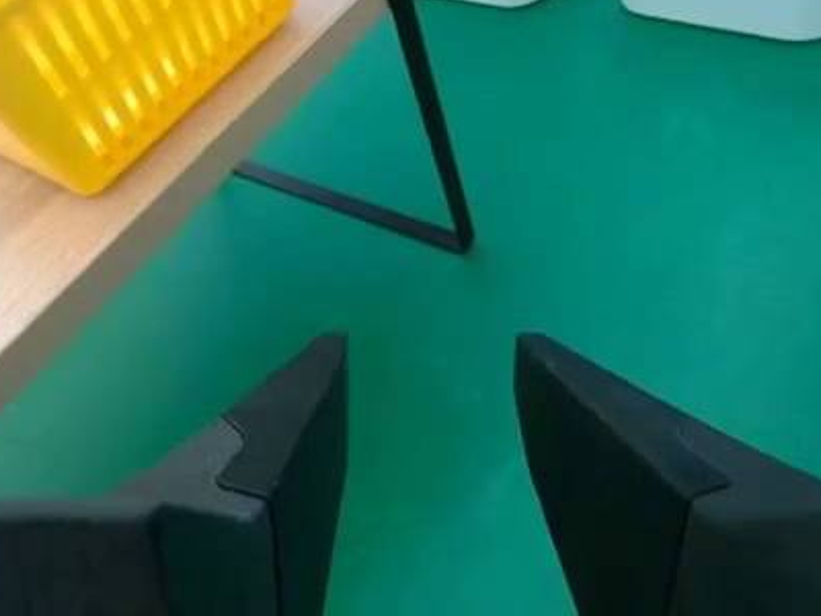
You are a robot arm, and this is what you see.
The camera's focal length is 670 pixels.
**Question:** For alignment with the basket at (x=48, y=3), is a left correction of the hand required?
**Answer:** Yes

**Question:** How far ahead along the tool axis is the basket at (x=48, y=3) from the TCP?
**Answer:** That'd be 2.1 inches.

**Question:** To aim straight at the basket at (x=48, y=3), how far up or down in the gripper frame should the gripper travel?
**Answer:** Jog 2.3 inches up.

